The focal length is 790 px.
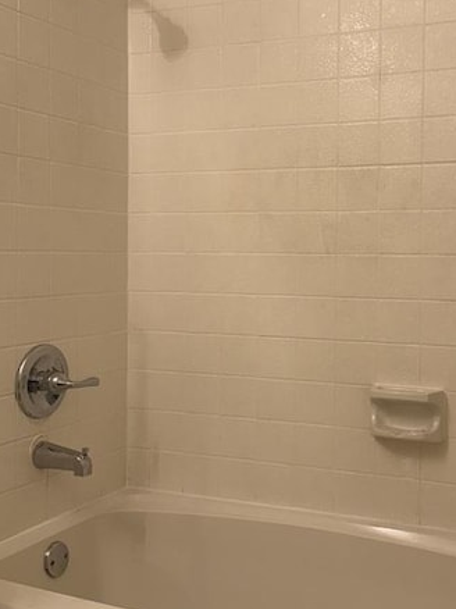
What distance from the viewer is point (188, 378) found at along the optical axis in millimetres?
2320

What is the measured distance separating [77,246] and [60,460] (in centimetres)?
57

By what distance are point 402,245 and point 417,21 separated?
1.87ft

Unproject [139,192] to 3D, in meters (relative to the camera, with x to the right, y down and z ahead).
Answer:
(-0.26, -0.33, 2.36)

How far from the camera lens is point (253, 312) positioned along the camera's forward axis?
7.26ft

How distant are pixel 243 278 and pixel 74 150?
22.6 inches

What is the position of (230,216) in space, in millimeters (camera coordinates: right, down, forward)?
(8, -249, 2224)

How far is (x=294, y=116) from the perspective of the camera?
2120 mm

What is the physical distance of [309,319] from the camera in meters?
2.14

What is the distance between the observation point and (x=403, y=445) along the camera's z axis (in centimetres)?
203

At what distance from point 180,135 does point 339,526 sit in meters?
1.17

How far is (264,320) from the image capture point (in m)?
2.20

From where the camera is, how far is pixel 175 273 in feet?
7.62

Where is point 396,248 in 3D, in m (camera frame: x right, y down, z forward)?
(0.44, -0.15, 2.01)

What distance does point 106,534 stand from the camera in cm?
220

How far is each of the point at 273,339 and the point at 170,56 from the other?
0.88m

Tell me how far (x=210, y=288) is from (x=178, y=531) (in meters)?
0.68

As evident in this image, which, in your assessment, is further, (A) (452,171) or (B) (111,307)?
(B) (111,307)

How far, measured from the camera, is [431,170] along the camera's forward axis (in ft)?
6.42

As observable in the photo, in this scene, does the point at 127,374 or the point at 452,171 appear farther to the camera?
the point at 127,374
